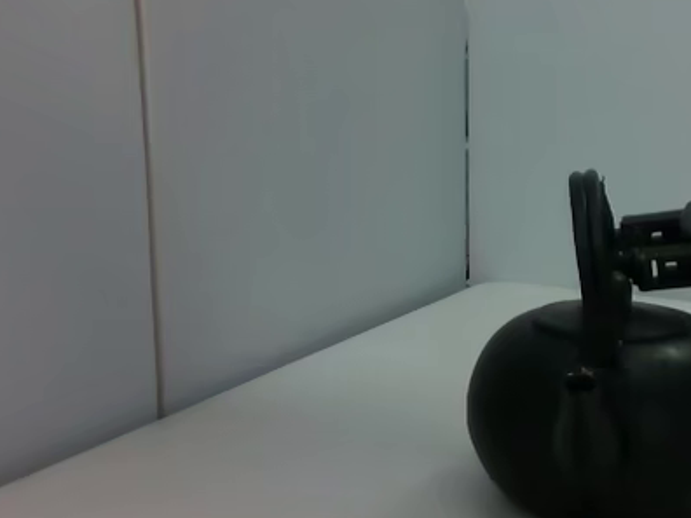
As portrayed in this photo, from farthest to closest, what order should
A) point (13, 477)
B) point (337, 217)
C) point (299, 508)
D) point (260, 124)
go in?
point (337, 217)
point (260, 124)
point (13, 477)
point (299, 508)

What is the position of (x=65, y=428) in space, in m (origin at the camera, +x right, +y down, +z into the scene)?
(-0.148, 0.090, 0.584)

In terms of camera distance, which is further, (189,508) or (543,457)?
(189,508)

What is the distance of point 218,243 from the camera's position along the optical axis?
2.202ft

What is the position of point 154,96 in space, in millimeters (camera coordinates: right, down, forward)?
(-108, -92, 611)

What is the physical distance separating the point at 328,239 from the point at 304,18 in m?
0.159

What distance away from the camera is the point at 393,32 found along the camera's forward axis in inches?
32.21

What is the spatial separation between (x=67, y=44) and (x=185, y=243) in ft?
0.467

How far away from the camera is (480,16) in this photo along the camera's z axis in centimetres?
91.7

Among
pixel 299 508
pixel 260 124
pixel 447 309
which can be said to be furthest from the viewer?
pixel 447 309

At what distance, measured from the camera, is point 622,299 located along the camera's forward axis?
17.61 inches

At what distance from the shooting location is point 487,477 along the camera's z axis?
0.531 meters

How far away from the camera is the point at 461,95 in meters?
0.925

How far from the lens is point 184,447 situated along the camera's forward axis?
59.3cm

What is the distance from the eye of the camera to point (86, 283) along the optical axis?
1.917 ft

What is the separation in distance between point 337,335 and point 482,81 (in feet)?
0.928

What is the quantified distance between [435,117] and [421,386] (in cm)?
29.2

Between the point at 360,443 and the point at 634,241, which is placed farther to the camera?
the point at 360,443

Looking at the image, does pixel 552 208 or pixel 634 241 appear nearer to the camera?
pixel 634 241

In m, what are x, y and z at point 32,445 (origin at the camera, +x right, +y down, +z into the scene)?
(-0.161, 0.096, 0.567)

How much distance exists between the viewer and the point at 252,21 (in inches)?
26.58

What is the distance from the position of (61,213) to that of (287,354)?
22.5 centimetres

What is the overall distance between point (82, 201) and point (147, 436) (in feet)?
0.453
